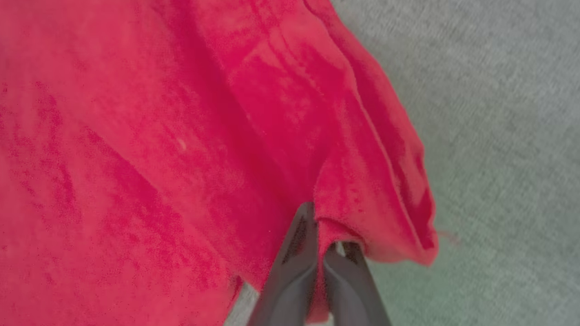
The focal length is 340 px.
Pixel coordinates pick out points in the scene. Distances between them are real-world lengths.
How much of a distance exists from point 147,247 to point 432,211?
10.3 centimetres

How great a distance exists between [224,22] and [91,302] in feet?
0.393

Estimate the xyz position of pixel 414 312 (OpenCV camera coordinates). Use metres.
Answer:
(0.044, 0.053, 0.120)

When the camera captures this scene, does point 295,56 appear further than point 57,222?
No

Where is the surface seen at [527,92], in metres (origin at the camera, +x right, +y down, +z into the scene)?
(0.085, -0.025, 0.114)

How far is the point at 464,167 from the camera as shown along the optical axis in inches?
4.57

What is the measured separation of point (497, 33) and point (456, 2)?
1.9cm

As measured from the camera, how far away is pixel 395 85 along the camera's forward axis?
0.387 feet

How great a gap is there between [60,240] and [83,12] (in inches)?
3.52

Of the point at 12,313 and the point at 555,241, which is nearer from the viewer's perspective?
the point at 555,241

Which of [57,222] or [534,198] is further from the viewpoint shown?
[57,222]

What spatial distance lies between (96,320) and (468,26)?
0.588 ft

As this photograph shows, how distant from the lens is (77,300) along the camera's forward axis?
0.141 meters

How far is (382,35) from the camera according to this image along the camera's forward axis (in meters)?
0.119

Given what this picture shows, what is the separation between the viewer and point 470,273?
11.7cm

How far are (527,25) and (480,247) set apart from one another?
0.081 m

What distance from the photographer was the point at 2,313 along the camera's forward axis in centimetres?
14.7

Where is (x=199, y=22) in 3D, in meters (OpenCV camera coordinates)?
(-0.033, -0.052, 0.127)

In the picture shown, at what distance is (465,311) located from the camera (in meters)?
0.117

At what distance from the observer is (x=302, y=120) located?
0.382 ft

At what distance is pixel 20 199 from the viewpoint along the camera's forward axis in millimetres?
145
